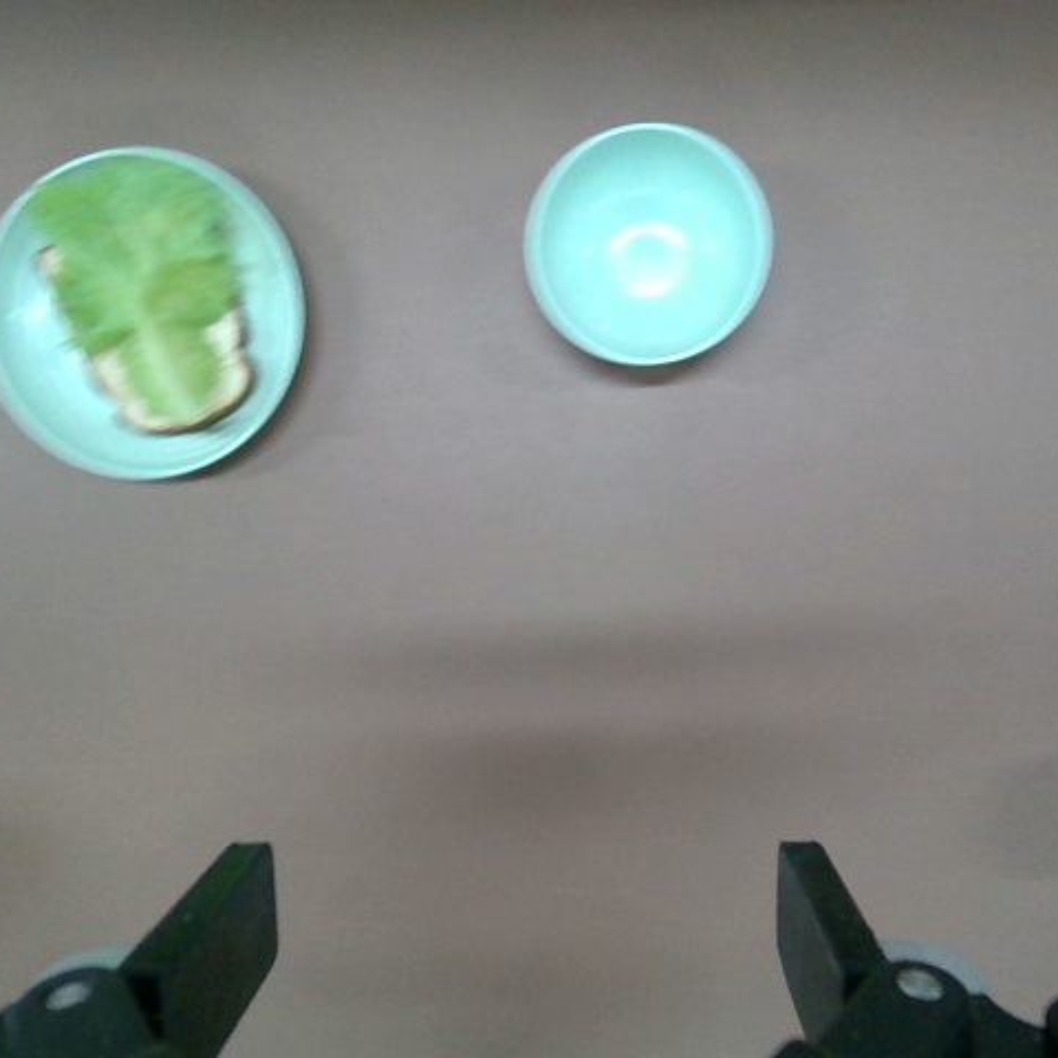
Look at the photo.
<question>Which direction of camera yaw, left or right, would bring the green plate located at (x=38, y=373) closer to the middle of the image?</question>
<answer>left</answer>
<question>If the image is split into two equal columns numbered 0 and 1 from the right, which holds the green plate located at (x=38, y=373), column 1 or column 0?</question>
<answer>column 1</answer>
